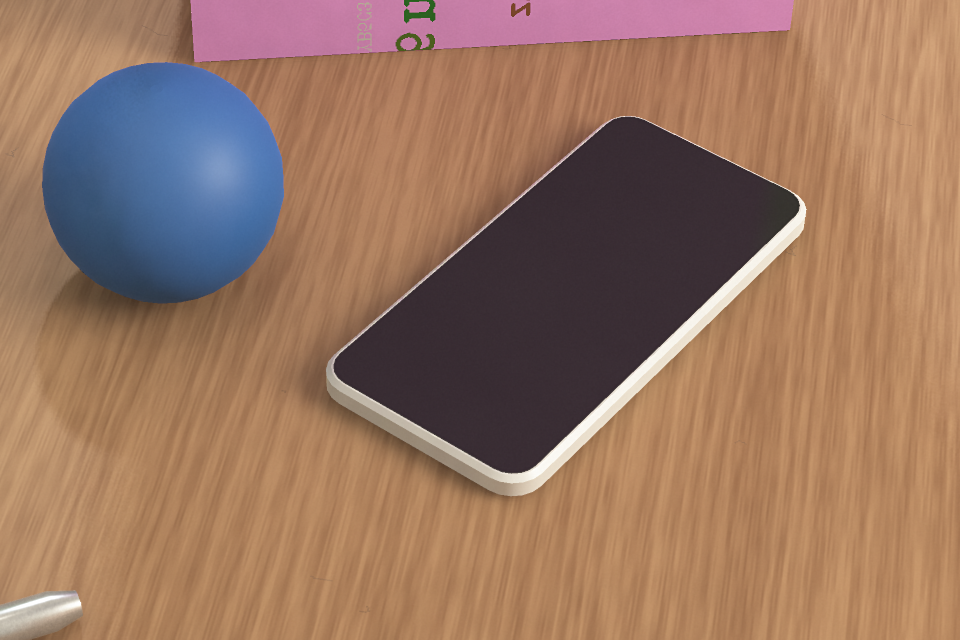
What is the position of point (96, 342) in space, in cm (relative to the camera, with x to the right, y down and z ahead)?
(-10.7, 0.6, 75.1)

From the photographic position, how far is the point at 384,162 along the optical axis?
809 mm

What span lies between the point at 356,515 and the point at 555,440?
57 mm

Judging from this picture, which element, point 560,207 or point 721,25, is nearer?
point 560,207

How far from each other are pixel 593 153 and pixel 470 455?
0.129m

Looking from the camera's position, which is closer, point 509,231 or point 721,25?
point 509,231

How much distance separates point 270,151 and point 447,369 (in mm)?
77

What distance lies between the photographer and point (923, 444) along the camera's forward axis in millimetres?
730

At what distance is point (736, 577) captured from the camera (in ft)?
2.279

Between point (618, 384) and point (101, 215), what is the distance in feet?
0.480

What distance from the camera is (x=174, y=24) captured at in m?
0.856

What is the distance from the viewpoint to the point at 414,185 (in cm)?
80.2

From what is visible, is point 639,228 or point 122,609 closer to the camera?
point 122,609

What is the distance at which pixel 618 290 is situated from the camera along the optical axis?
759mm

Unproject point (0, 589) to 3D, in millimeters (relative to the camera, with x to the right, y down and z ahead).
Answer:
(-122, 68, 686)

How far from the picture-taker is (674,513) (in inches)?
27.95

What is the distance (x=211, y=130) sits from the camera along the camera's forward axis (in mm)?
723
